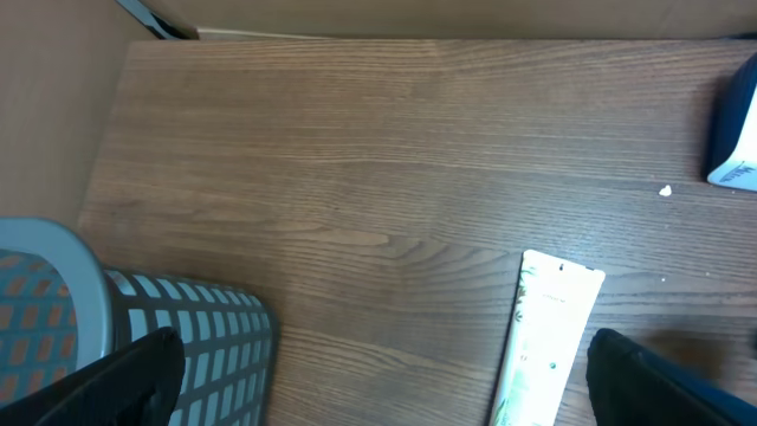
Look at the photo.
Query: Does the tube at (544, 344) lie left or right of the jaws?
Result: Right.
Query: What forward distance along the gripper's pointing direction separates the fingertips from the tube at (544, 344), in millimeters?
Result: About 208 mm.
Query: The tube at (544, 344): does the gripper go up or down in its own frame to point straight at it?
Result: Down.
